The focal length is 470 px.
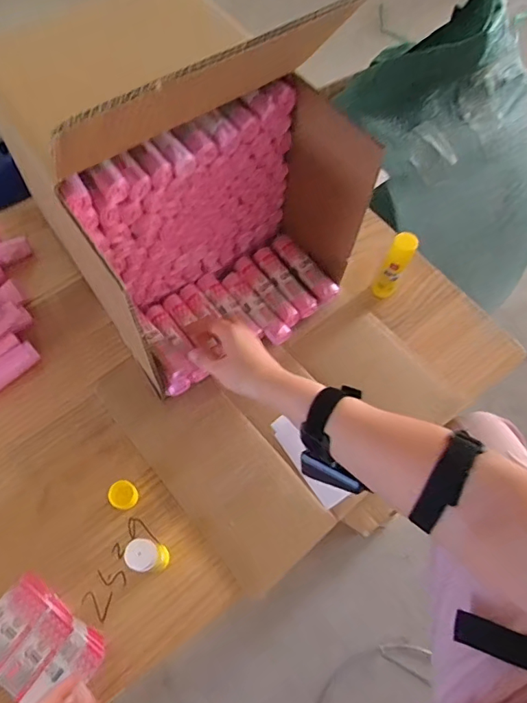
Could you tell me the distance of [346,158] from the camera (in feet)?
1.73

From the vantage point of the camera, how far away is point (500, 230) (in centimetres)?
106.0

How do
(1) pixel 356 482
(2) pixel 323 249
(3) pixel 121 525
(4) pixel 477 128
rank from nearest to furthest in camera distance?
(1) pixel 356 482 < (3) pixel 121 525 < (2) pixel 323 249 < (4) pixel 477 128

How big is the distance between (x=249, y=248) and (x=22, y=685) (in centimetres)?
58.4

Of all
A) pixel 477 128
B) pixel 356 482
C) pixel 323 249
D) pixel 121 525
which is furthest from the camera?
pixel 477 128

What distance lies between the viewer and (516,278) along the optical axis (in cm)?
115.9

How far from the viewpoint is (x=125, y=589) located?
0.52 metres

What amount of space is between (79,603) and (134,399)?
23.8cm

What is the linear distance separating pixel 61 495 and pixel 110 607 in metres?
0.14

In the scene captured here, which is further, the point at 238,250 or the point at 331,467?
the point at 238,250

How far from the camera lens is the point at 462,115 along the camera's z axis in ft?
2.97

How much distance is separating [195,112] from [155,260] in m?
0.18

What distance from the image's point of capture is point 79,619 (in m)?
0.50

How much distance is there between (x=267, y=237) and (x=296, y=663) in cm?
78.8

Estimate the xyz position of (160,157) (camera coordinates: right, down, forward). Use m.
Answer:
(-0.108, -0.203, 0.490)

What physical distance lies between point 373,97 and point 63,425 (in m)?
0.75

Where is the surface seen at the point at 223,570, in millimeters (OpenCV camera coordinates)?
(-47, 251, 539)

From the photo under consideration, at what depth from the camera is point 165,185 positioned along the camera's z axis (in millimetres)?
504

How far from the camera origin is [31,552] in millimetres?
537

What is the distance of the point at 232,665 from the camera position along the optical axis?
0.90 meters

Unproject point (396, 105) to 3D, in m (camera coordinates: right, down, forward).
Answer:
(0.235, -0.438, 0.862)

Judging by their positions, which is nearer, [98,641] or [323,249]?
[98,641]

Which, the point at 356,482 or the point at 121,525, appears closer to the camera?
the point at 356,482
